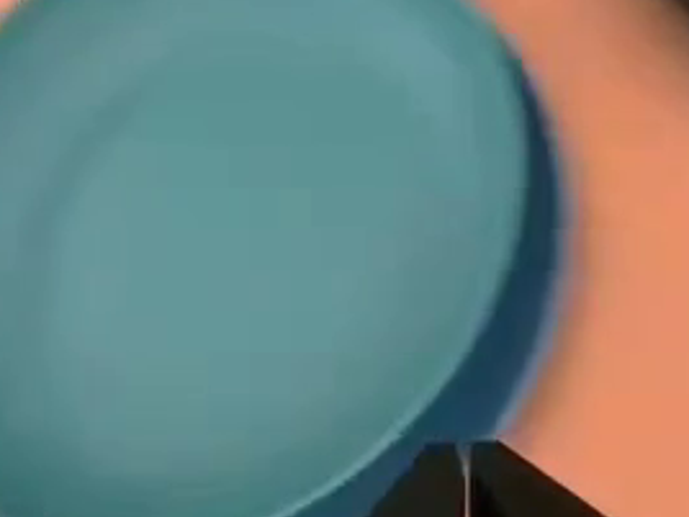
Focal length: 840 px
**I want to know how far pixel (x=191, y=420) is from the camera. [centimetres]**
Roughly 28.5 cm.

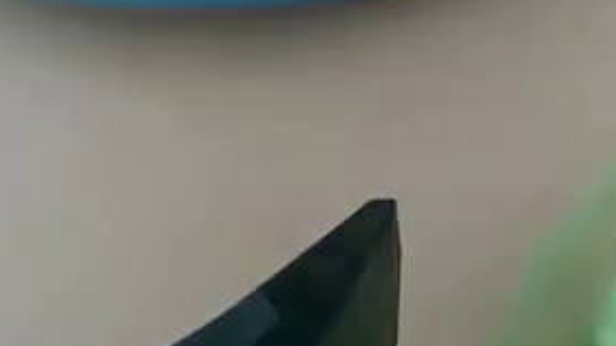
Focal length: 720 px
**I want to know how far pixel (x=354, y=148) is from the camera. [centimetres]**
Roughly 15.8 cm.

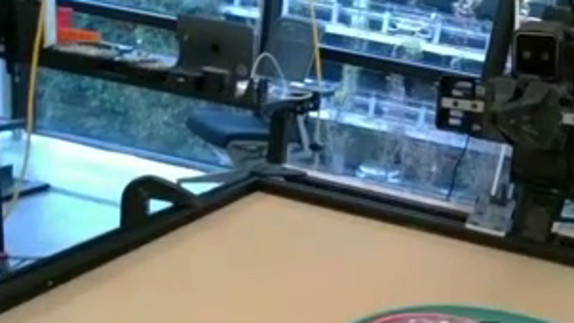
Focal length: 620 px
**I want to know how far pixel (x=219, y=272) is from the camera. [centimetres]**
Roughly 56.4 cm.

